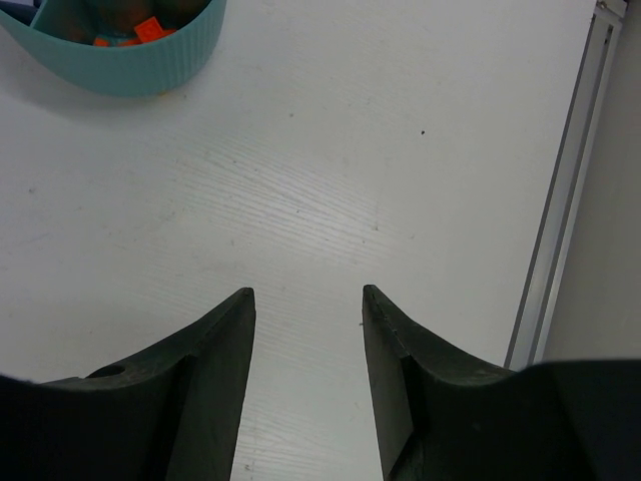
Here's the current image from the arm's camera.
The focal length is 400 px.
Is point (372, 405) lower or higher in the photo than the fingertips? lower
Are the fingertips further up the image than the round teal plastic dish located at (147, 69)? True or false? false
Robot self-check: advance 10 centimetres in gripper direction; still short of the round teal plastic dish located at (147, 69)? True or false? true
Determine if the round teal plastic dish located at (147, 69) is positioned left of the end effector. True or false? true
